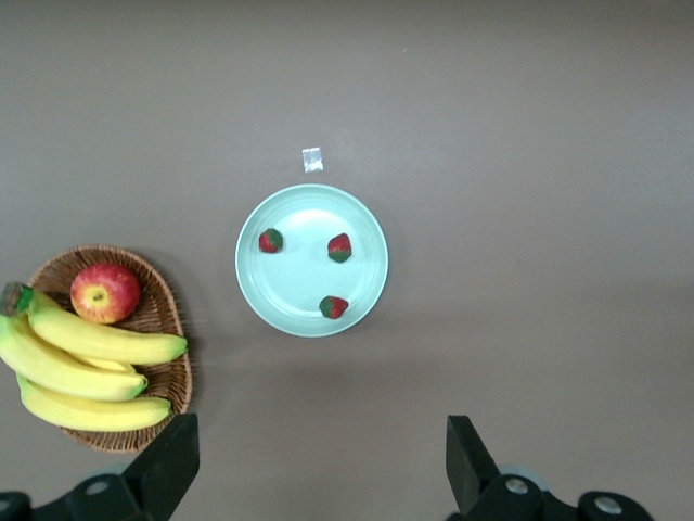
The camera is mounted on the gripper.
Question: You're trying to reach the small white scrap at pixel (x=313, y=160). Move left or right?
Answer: left

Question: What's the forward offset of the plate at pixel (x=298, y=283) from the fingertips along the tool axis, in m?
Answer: 0.401 metres from the fingertips.

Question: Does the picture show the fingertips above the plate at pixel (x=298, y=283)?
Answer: No.

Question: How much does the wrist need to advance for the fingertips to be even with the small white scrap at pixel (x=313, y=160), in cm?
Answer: 40.8 centimetres forward.

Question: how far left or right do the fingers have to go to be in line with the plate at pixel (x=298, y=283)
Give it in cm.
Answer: Looks like 6.0 centimetres left.

